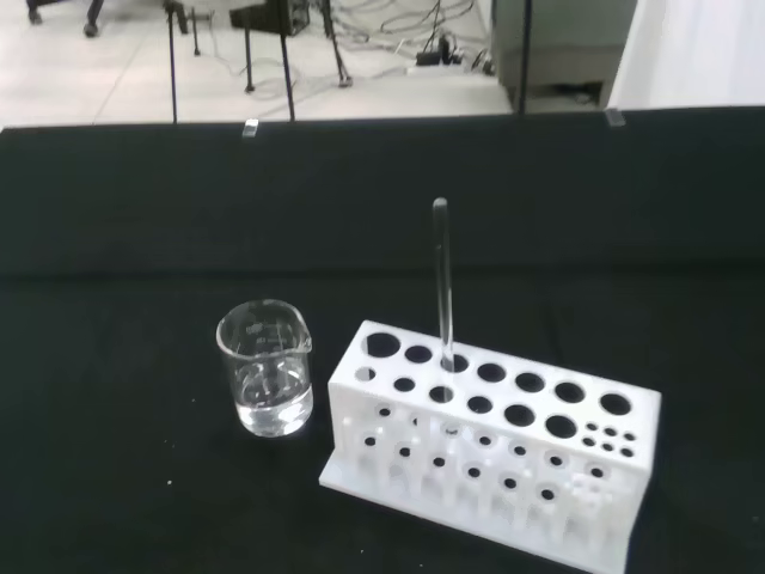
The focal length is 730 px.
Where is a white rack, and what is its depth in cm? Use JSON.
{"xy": [490, 450], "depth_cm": 51.5}
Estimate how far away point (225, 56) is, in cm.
302.7
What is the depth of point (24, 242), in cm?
82.0
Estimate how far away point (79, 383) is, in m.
0.66
